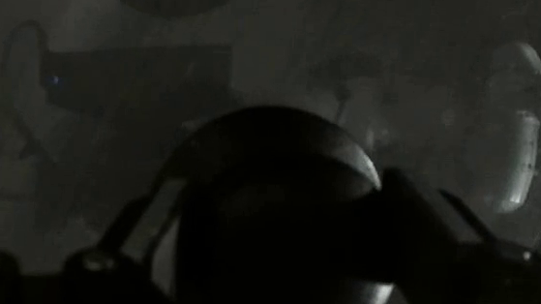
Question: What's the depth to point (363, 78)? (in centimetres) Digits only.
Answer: 22.1

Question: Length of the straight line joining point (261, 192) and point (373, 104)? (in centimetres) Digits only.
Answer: 8.0

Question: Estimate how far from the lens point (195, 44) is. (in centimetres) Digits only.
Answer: 21.0

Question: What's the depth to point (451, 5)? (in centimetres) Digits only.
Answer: 22.1

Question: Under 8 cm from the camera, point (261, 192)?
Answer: no

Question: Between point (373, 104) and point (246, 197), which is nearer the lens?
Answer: point (246, 197)

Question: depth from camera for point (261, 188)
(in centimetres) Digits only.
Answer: 15.4

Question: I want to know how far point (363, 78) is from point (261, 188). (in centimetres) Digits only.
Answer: 7.9

